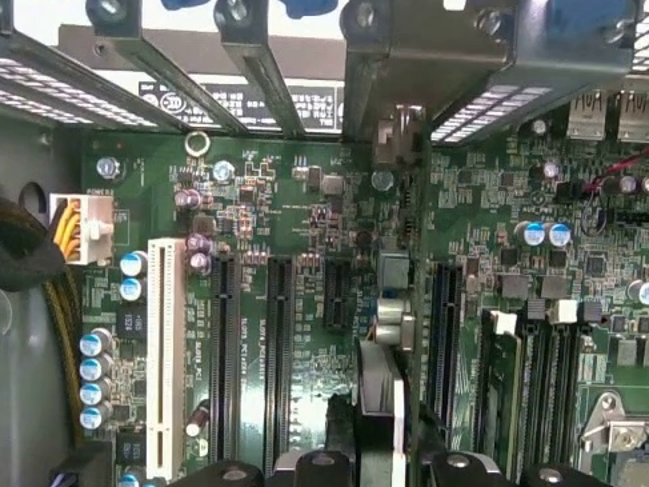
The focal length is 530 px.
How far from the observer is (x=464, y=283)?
0.196 m

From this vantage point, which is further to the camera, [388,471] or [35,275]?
[35,275]

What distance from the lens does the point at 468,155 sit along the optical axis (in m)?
0.193

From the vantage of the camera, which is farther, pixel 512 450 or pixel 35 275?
pixel 512 450

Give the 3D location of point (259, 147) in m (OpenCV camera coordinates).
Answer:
(-0.024, -0.035, 0.195)

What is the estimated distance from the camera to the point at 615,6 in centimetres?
7.5

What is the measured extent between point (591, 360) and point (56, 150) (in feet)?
0.702

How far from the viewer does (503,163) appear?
0.633ft

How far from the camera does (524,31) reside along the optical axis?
84 millimetres

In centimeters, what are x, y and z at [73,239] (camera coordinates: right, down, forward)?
(-8.0, -0.1, 17.2)

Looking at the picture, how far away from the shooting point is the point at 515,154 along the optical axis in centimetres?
19.3

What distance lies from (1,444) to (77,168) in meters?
0.098

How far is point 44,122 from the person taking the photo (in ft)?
0.575

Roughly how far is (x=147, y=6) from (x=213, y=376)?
143 mm

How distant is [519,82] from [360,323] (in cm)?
12.0

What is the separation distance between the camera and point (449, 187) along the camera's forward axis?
0.194 m

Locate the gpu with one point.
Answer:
[381, 416]

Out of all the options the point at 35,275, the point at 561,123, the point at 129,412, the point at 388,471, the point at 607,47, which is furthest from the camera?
the point at 129,412
